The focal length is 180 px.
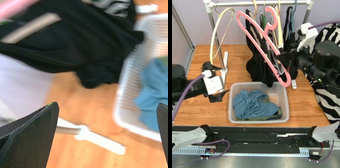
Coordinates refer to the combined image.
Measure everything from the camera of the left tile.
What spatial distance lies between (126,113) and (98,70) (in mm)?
187

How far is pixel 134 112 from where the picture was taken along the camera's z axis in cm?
54.5

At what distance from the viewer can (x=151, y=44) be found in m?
0.568

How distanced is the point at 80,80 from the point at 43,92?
23.2 centimetres

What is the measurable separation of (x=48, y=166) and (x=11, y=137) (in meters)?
0.764

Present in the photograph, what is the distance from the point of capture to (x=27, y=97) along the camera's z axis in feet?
2.683

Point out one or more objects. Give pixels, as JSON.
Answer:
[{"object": "pink hanger", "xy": [2, 7]}]

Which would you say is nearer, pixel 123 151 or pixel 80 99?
pixel 123 151

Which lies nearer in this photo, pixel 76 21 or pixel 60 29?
pixel 76 21

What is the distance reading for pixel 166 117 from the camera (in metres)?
0.117

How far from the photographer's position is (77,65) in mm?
654

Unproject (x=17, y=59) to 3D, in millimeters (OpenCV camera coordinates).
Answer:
(-206, -77, 582)

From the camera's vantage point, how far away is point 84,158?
657 millimetres

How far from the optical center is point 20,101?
80.1 centimetres

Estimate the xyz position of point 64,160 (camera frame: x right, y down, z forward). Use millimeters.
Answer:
(-76, 308, 715)

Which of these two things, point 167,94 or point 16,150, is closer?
point 16,150

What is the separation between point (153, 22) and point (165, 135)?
48.5 centimetres

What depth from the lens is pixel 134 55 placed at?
524 millimetres
